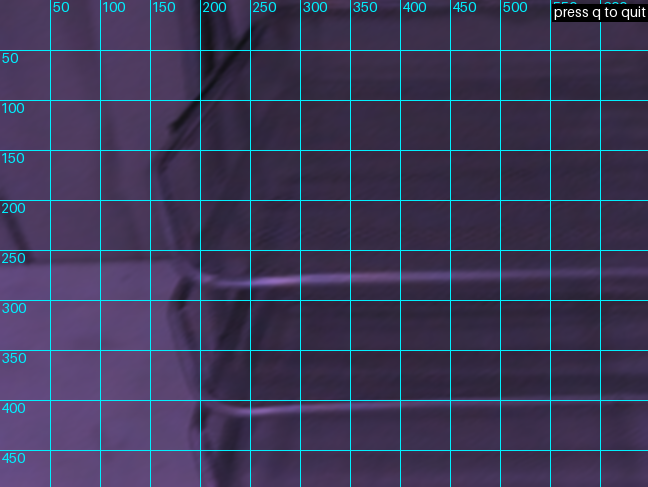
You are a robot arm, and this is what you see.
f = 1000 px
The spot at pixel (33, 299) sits 0.71 m from the camera.
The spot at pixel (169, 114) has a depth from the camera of 0.68 m.
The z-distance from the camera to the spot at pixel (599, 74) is 0.68 m.
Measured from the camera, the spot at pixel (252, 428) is 0.56 m away.
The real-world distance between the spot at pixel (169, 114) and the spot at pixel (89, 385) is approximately 0.19 m.
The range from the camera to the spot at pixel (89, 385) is 0.61 m.
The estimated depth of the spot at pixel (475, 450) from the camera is 0.52 m.
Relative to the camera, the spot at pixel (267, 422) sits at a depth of 0.56 m.
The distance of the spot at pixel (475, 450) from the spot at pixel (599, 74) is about 0.29 m.
